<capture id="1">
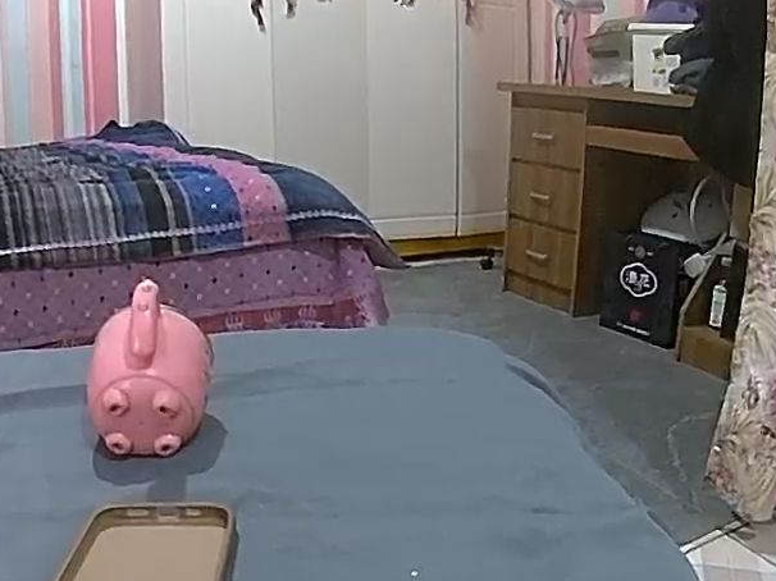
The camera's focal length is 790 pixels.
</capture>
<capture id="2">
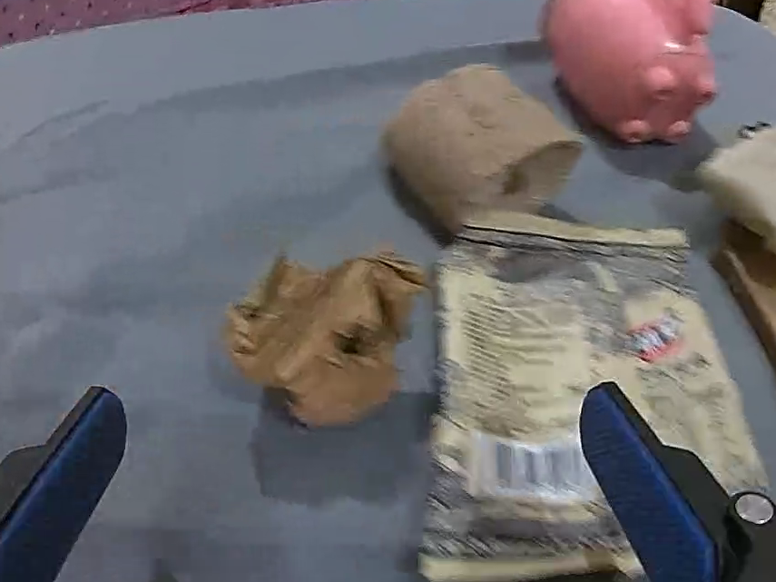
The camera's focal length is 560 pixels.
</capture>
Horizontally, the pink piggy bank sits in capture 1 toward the left.
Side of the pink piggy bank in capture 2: right.
